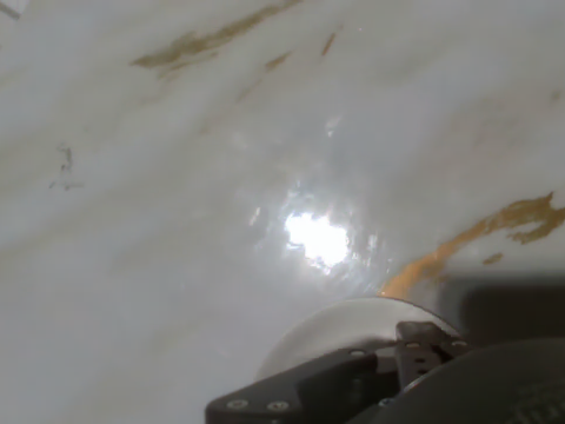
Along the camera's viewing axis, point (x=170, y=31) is 10.0 inches out.
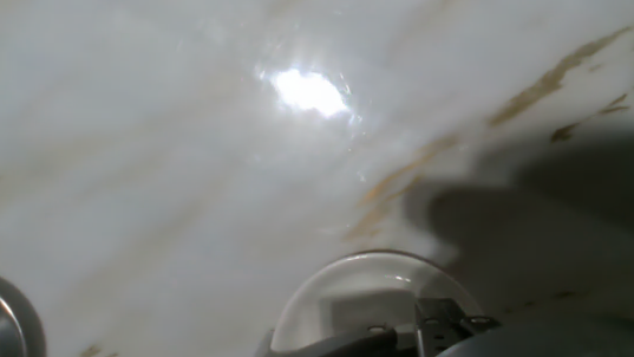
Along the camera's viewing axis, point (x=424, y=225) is 9.9 inches out.
